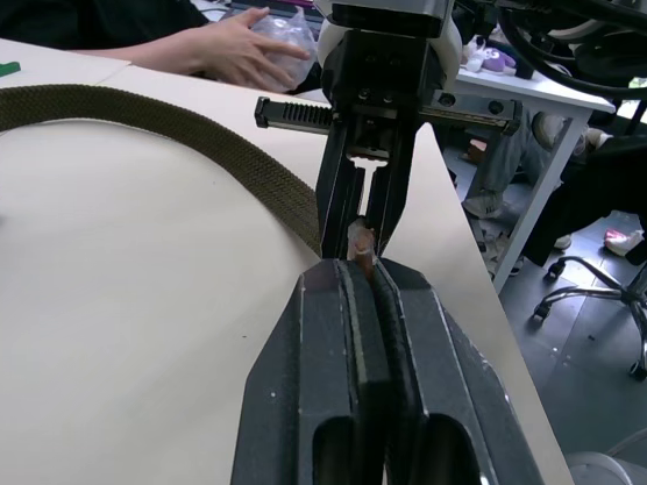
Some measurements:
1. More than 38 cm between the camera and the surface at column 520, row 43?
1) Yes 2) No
2
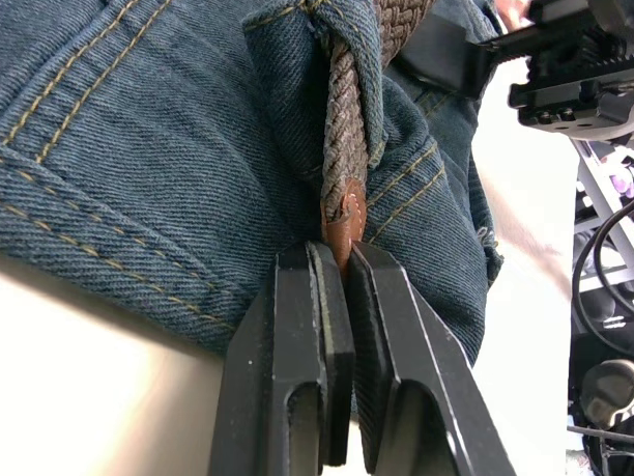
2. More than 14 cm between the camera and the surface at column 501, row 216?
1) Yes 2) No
1
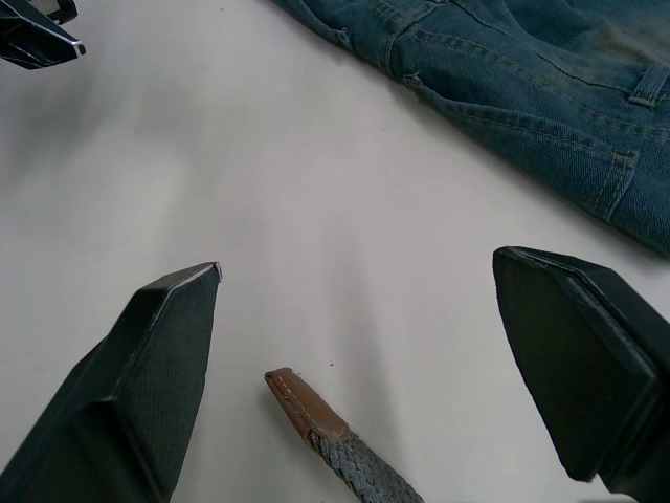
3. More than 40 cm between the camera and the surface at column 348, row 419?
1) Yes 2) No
2
